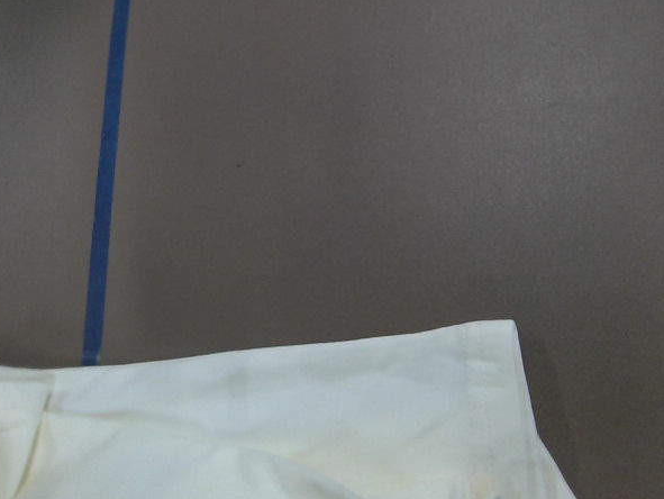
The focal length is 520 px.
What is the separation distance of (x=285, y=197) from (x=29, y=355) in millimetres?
151

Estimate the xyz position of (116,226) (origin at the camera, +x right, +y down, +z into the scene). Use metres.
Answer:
(-0.112, -0.012, 0.268)

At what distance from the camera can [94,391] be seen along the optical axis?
9.72 inches

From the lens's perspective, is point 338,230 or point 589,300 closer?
point 589,300

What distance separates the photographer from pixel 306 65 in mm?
270

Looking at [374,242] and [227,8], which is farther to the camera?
[227,8]

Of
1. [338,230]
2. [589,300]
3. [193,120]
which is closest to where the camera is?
[589,300]

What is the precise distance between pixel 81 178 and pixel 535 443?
25.4cm

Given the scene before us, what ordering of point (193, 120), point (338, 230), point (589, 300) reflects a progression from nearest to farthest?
point (589, 300)
point (338, 230)
point (193, 120)

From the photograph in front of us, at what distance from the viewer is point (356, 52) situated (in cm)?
26.7

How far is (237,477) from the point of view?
0.733ft

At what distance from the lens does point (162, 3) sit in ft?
0.974

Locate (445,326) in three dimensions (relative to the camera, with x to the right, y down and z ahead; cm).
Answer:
(4.9, 3.4, 22.7)

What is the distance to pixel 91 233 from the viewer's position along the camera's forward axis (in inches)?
10.61

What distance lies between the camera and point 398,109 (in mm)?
256

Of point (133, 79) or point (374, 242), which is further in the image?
point (133, 79)

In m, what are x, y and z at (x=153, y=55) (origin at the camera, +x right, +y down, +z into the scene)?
(-0.100, -0.109, 0.289)

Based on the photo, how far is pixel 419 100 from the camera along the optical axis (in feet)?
0.835

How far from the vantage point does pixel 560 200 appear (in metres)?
0.231

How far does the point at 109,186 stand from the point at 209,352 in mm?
107

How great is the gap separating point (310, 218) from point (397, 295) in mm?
55

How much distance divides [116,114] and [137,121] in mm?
15

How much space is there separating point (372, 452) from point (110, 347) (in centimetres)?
13.4
